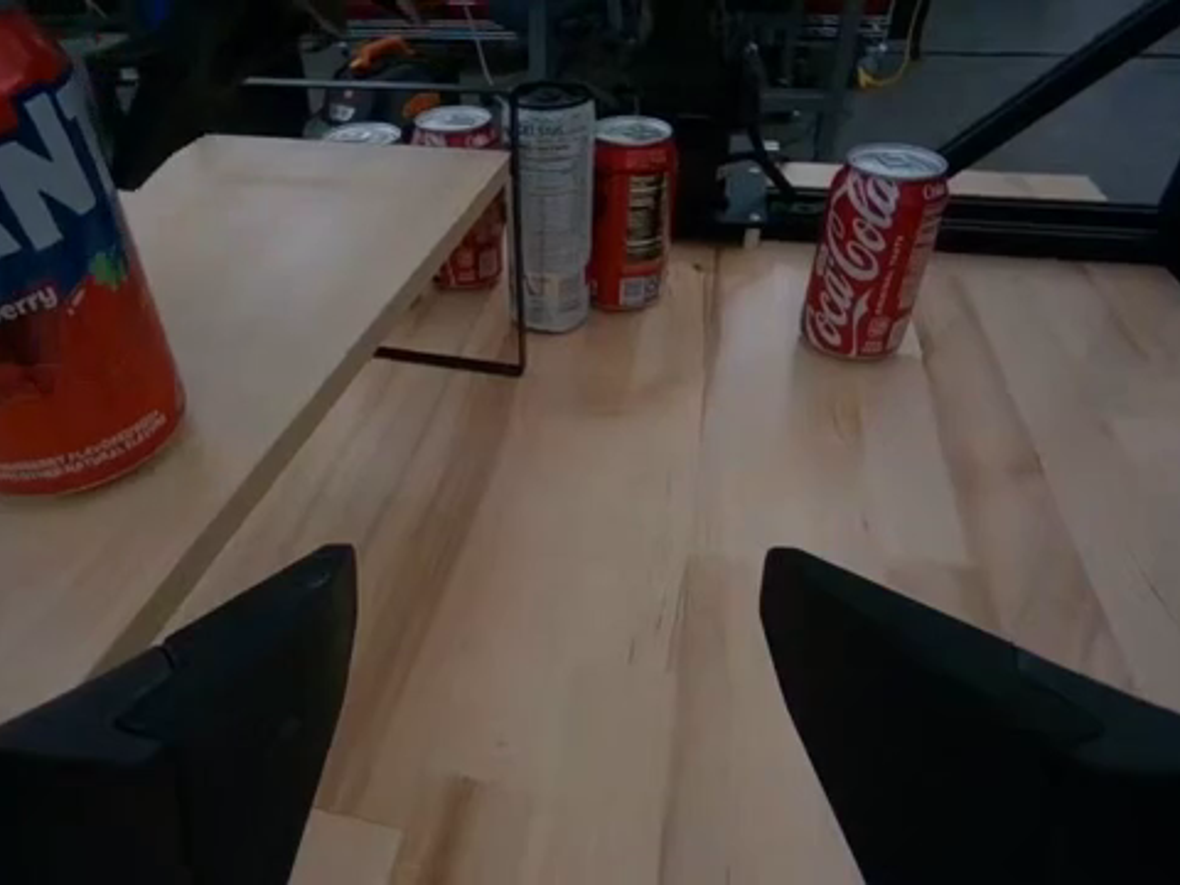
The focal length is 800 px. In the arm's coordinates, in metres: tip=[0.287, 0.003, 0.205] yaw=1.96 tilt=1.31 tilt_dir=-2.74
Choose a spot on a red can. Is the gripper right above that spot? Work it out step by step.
Red can: pixel (891, 183)
Spot straight below the gripper: below the picture
Offset right in the picture ≈ 0.211 m
Offset up in the picture ≈ 0.376 m
Picture right, in the arm's axes = (cos(yaw), sin(yaw)) = (cos(1.96), sin(1.96)) = (-0.379, 0.925)
Picture up, in the arm's axes = (-sin(yaw), cos(yaw)) = (-0.925, -0.379)
Move = offset right × picture right + offset up × picture up = 0.211 × (-0.379, 0.925) + 0.376 × (-0.925, -0.379) = (-0.428, 0.053) m
New position = tip + move = (0.287, 0.003) + (-0.428, 0.053) = (-0.141, 0.056) m
Distance to move = √((-0.428)² + 0.053²) = 0.431 m
Lined up (within 0.02 m)? 0.431 ≥ 0.02, so no
